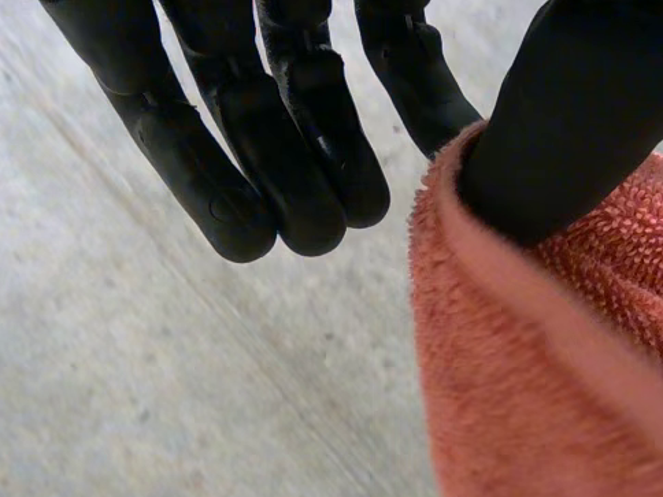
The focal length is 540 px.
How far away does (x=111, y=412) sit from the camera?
55.3 cm

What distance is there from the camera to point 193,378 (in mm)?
577

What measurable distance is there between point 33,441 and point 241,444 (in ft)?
0.65

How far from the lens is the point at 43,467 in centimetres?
52.7

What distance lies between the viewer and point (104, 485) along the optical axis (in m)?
0.53

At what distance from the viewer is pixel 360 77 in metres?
0.74

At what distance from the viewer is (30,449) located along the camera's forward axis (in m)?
0.53

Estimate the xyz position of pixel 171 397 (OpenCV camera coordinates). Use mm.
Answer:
(-165, 156, 567)

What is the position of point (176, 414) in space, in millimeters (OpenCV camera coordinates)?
(-160, 172, 563)

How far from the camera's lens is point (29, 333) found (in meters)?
0.56

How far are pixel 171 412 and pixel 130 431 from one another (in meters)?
0.04

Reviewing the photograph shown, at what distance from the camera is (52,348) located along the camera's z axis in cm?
56.4

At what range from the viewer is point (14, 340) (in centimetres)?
56.0

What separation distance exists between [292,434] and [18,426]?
10.43 inches

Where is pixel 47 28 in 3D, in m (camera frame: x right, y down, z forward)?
(-0.342, -0.266, 0.677)
